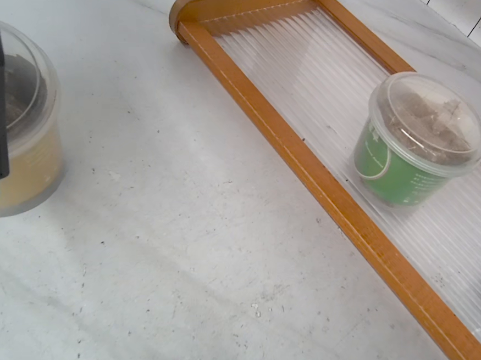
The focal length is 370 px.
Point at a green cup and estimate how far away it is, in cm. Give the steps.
Location: (424, 138)
Endpoints: (366, 186), (457, 96)
Size in pixels = √((457 − 366)² + (186 − 96)²) = 128 px
Real size ≈ 8.5 cm
Depth = focal length × real size / size in pixels = 370 × 8.5 / 128 = 24.6 cm
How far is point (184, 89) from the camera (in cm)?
31.8
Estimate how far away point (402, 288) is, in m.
0.237
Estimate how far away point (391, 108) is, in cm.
23.4
